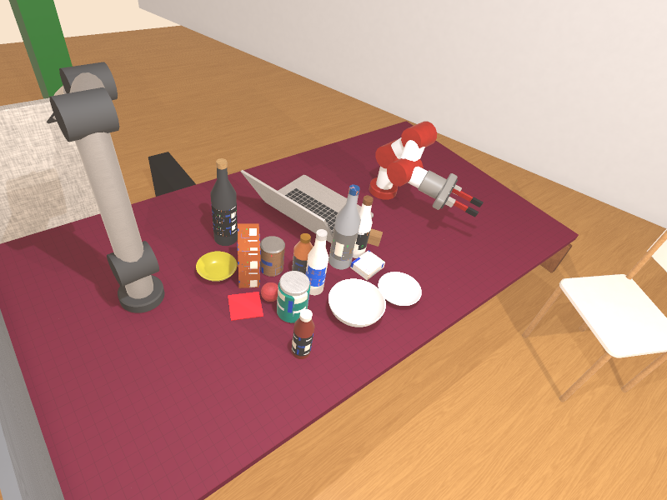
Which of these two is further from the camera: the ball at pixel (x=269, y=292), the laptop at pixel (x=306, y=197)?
The laptop.
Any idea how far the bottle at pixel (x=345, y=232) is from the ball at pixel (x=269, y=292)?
~0.9 feet.
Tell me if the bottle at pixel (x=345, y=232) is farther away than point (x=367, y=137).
No.
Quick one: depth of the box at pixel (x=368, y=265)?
~4.6 feet.
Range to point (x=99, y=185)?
~3.2 feet.
